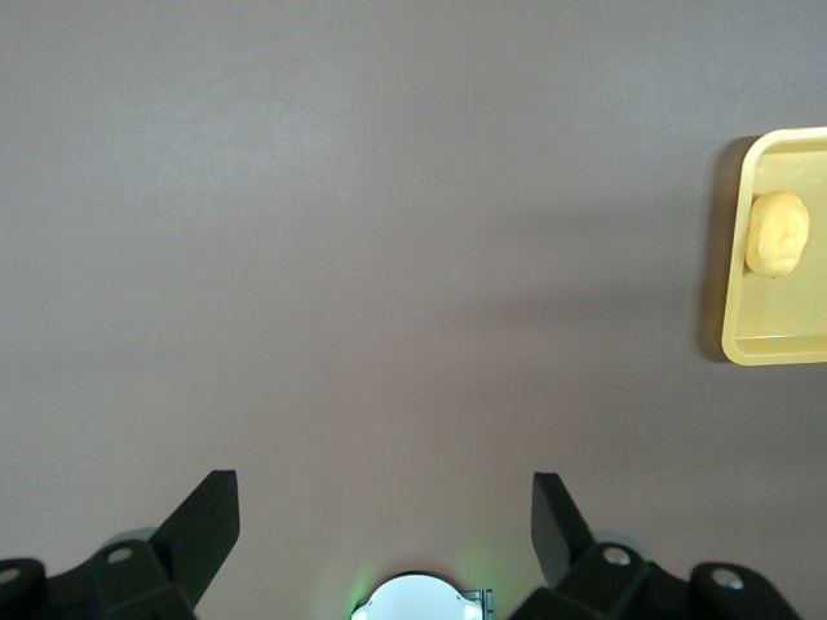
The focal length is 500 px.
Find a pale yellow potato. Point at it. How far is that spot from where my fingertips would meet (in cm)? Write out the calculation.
Where the fingertips would meet: pixel (386, 504), depth ≈ 16.4 cm
Pale yellow potato: pixel (779, 220), depth ≈ 52.7 cm
Ahead = object depth − fingertip depth = 52.7 − 16.4 = 36.3 cm
Right of the fingertips ≈ 39.5 cm
Down from the fingertips ≈ -16.4 cm
Distance = √(ahead² + right² + down²) = √(36.3² + 39.5² + (-16.4)²) = 56.1 cm
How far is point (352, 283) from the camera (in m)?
0.575
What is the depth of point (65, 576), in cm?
10.5
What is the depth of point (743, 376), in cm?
59.7
